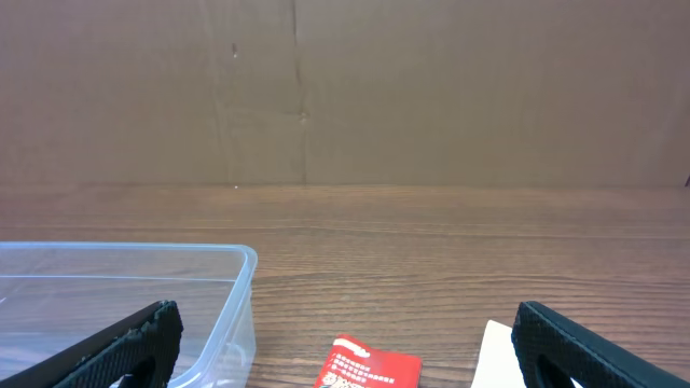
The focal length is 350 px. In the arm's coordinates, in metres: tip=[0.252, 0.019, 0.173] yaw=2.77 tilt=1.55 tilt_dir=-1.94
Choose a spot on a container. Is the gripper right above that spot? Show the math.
Container: pixel (76, 285)
Going straight down, the gripper lands: below the picture
Gap right in the picture ≈ -0.246 m
Gap up in the picture ≈ 0.171 m
Picture right, in the arm's axes = (cos(yaw), sin(yaw)) = (cos(2.77), sin(2.77)) = (-0.932, 0.363)
Picture up, in the arm's axes = (-sin(yaw), cos(yaw)) = (-0.363, -0.932)
Move = gap right × picture right + gap up × picture up = -0.246 × (-0.932, 0.363) + 0.171 × (-0.363, -0.932) = (0.167, -0.249) m
New position = tip + move = (0.252, 0.019) + (0.167, -0.249) = (0.419, -0.230) m
Length of the move = √(0.167² + (-0.249)²) = 0.300 m
Lined up (within 0.02 m)? 0.300 ≥ 0.02, so no
